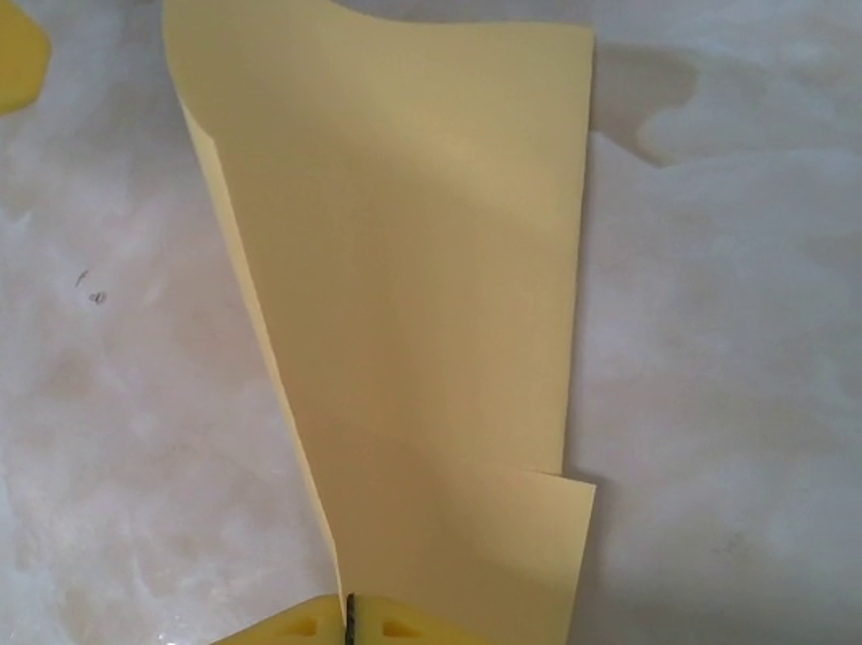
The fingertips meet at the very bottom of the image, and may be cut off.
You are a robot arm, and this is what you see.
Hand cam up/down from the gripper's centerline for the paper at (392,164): up
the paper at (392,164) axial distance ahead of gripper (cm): 8.1
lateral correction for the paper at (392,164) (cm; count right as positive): +1.0
